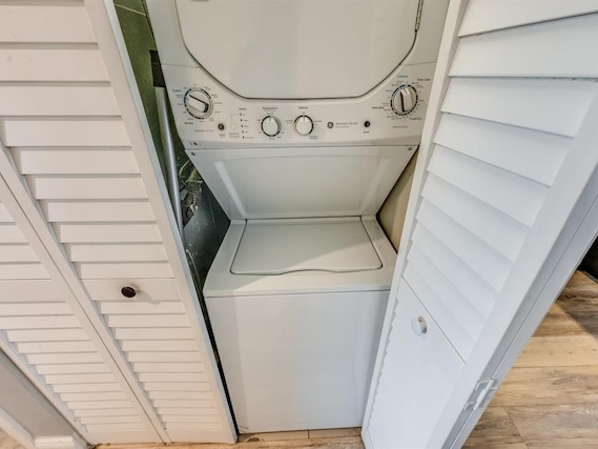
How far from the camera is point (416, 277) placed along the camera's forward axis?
74 centimetres

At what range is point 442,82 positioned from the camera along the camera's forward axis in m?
0.59

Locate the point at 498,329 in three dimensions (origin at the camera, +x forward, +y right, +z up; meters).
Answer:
(0.49, 0.36, -0.19)

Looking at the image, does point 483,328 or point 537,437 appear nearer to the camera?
point 483,328

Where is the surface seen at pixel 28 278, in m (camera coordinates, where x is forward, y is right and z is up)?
(0.84, -0.76, -0.15)

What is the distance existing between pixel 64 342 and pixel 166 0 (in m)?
1.08

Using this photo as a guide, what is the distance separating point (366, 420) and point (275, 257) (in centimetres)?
91

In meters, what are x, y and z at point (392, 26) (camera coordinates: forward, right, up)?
(0.69, 0.23, 0.49)

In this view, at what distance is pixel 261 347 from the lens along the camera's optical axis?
105 centimetres

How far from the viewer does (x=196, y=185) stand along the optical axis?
111cm

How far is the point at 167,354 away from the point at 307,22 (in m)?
1.12

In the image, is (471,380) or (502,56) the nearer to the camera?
(502,56)

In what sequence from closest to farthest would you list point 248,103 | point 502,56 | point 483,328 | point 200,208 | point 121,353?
point 502,56 → point 483,328 → point 248,103 → point 121,353 → point 200,208

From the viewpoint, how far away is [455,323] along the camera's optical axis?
61cm

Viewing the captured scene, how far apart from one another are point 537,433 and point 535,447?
7 centimetres

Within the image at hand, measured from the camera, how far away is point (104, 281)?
2.81 ft

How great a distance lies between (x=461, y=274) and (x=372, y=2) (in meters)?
0.65

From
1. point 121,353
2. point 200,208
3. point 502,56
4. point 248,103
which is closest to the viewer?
point 502,56

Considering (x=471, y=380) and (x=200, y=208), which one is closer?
(x=471, y=380)

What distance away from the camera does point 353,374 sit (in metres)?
1.16

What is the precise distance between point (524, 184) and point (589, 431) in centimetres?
181

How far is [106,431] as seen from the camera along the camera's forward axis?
1359mm

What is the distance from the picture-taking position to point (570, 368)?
1.63 metres
